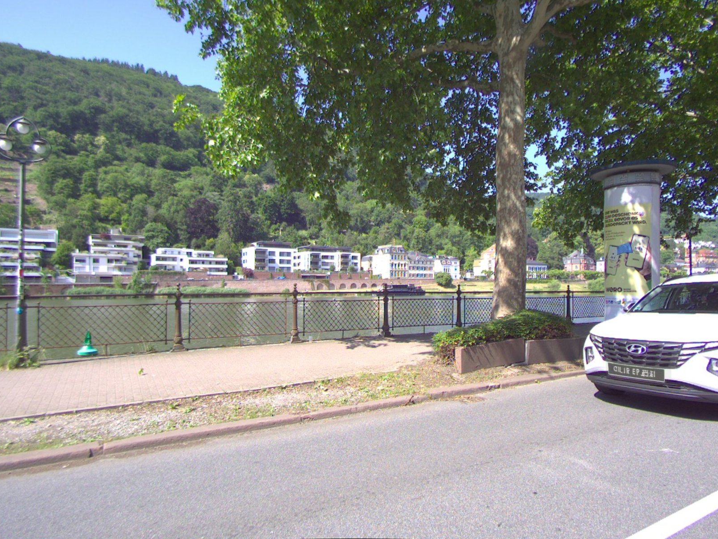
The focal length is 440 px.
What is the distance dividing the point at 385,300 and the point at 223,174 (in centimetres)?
516

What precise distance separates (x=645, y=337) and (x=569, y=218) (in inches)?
739

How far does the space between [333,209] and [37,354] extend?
609 centimetres

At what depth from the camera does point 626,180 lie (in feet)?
35.5

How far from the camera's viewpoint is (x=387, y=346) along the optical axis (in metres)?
9.43

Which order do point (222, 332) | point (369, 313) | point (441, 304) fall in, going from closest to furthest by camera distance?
point (222, 332), point (369, 313), point (441, 304)

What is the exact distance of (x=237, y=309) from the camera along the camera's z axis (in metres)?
9.41

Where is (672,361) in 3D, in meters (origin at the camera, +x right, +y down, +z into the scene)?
(3.78, 1.07, 5.32)

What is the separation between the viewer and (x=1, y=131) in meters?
7.06

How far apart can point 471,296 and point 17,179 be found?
35.4ft

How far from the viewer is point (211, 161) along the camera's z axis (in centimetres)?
846

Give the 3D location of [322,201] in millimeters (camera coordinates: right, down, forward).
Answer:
(-832, -1496, 10094)

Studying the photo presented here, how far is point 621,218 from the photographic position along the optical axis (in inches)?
428

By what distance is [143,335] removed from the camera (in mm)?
8594

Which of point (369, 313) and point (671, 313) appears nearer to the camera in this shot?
point (671, 313)

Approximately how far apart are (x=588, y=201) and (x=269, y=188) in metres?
14.6

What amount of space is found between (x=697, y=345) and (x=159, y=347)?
8.73 meters

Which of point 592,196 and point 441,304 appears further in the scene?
point 592,196

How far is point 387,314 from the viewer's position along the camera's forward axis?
1126cm

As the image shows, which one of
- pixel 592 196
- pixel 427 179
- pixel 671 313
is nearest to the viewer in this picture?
pixel 671 313

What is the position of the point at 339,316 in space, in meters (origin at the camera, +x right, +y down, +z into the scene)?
(-0.46, 1.09, 10.67)

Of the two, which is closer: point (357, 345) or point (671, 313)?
point (671, 313)

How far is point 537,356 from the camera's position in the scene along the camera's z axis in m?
8.02
